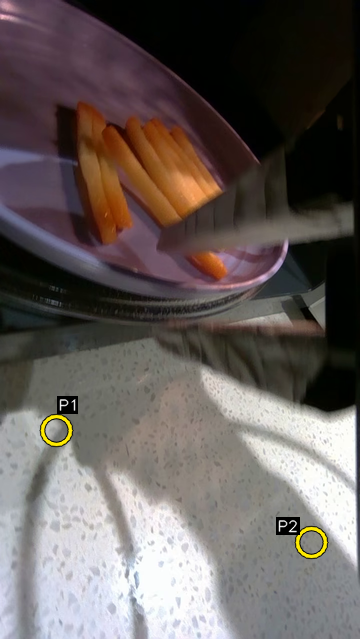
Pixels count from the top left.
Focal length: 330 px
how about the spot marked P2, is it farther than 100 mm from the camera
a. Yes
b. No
a
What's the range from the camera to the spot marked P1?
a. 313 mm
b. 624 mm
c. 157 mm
c
